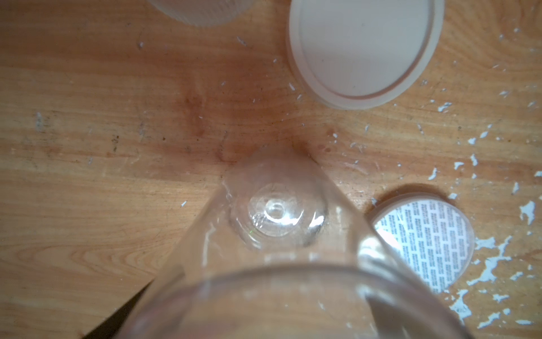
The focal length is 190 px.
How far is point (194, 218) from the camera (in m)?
0.145
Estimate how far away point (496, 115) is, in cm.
12.7
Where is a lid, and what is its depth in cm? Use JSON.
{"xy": [362, 46], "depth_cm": 10.4}
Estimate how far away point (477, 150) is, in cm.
13.3
